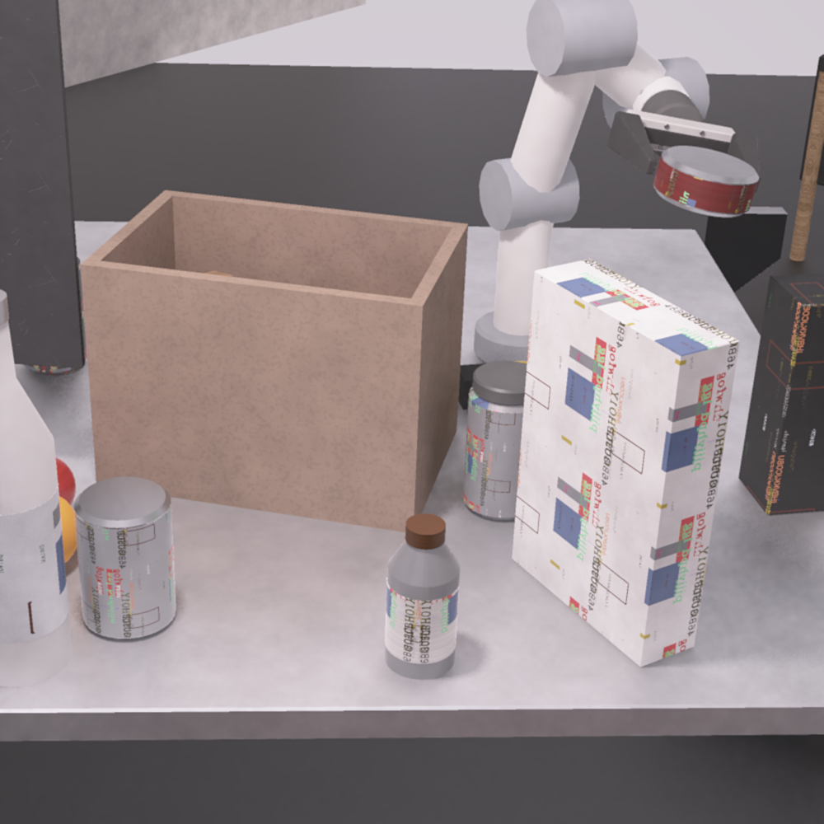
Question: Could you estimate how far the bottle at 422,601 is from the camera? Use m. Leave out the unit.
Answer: 1.12

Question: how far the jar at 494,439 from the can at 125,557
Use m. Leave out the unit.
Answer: 0.35

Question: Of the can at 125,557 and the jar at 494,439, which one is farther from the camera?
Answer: jar

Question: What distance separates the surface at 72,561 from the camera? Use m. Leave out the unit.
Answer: 1.28

